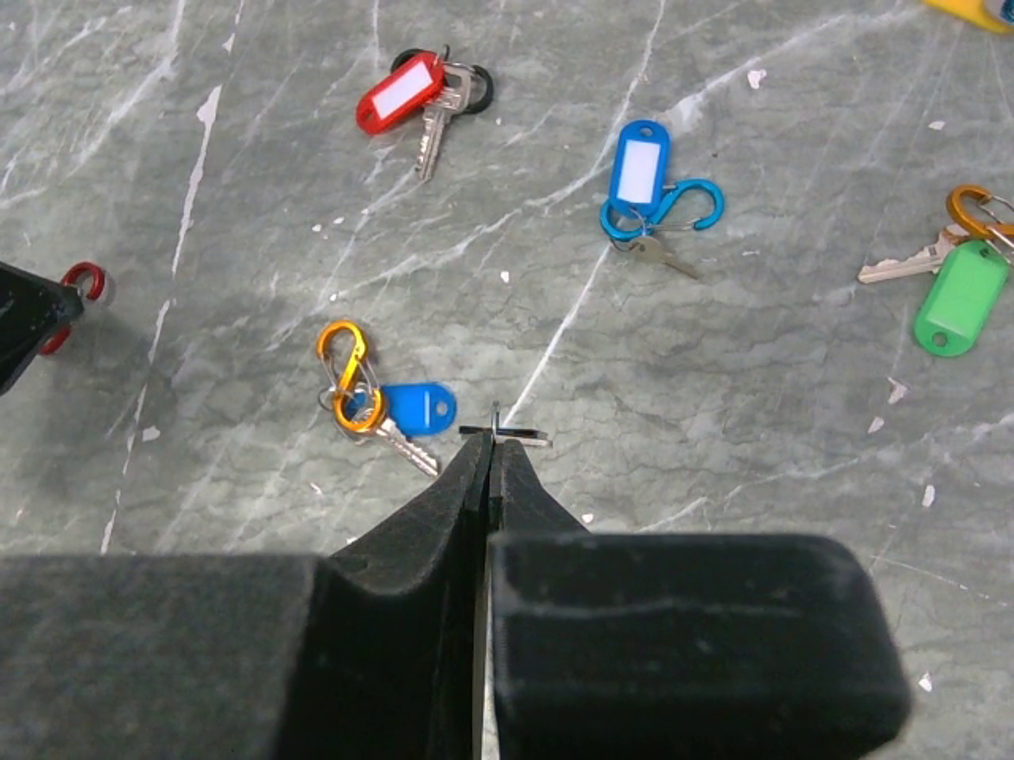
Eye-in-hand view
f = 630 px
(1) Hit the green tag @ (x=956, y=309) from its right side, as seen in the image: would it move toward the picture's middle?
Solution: Yes
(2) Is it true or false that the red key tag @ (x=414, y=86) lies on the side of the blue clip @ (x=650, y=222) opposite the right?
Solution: True
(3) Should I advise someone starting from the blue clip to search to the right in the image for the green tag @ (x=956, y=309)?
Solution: Yes
